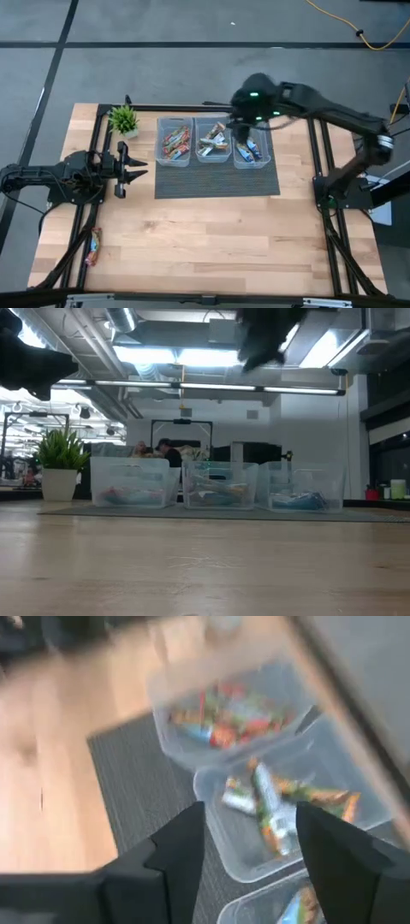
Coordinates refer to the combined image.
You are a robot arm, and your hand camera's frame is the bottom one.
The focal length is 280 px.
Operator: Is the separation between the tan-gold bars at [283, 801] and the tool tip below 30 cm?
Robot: yes
